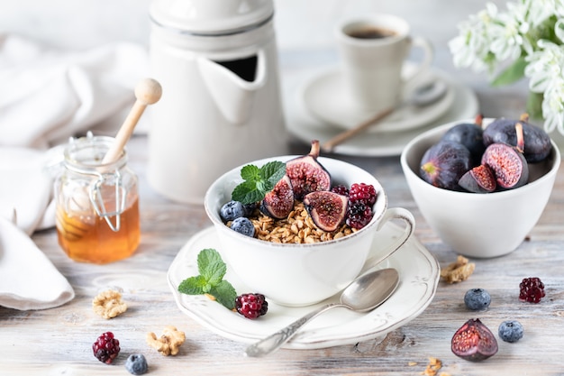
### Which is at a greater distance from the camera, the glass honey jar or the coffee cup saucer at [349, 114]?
The coffee cup saucer

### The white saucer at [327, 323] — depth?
0.739 m

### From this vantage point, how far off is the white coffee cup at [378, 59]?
0.978 m

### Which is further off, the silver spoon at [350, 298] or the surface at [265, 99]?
The surface at [265, 99]

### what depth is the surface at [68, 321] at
0.780 m

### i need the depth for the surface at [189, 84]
0.870 m

